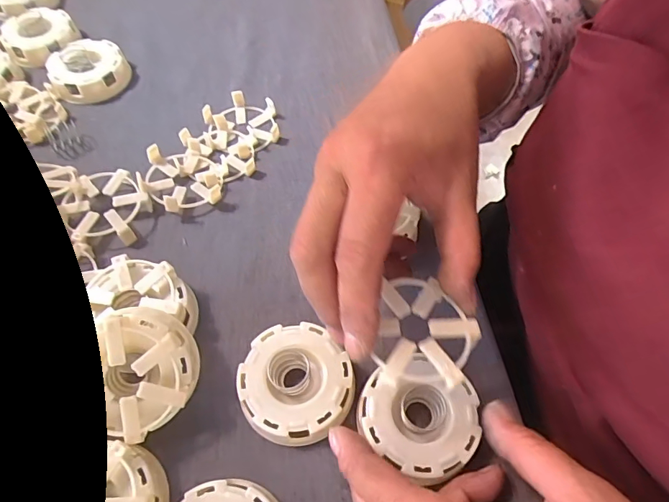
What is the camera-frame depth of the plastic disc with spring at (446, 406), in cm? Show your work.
Edge pixels: (365, 383), (476, 451)
Real span across the view ≈ 7.1 cm
Span in pixels = √((476 − 365)² + (451 − 383)²) = 130 px
Focal length ≈ 460 px
Distance from the camera = focal length × real span / span in pixels = 460 × 7.1 / 130 = 25.1 cm
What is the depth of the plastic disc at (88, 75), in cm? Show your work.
Edge pixels: (46, 70), (132, 70)
Real span across the view ≈ 7.7 cm
Span in pixels = 132 − 46 = 86 px
Distance from the camera = focal length × real span / span in pixels = 460 × 7.7 / 86 = 41.2 cm
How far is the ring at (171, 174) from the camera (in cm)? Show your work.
Edge pixels: (142, 180), (224, 181)
Real span across the view ≈ 6.1 cm
Span in pixels = √((224 − 142)² + (181 − 180)²) = 82 px
Distance from the camera = focal length × real span / span in pixels = 460 × 6.1 / 82 = 34.2 cm
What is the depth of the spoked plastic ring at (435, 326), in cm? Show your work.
Edge pixels: (379, 332), (481, 332)
Real span across the view ≈ 5.0 cm
Span in pixels = 481 − 379 = 102 px
Distance from the camera = focal length × real span / span in pixels = 460 × 5.0 / 102 = 22.5 cm
